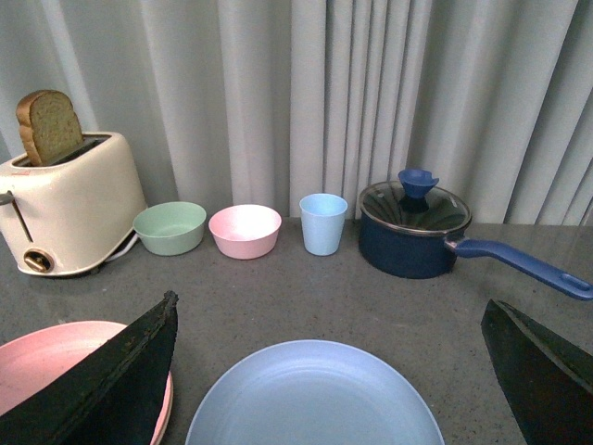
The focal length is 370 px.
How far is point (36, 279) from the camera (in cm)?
54.1
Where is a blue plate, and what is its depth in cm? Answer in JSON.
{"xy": [315, 400], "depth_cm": 37.4}
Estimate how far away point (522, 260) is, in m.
0.432
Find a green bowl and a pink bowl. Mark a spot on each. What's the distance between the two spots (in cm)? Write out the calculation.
Green bowl: at (169, 227), depth ≈ 65.3 cm
Pink bowl: at (246, 231), depth ≈ 64.3 cm
Gap in the image plane ≈ 13.8 cm
Depth gap = 65.3 − 64.3 = 1.0 cm
Straight-line distance = √(gap in the image plane² + depth gap²) = √(13.8² + 1.0²) = 13.8 cm
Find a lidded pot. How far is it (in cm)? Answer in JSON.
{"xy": [414, 233], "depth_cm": 50.1}
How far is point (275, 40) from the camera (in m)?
0.569
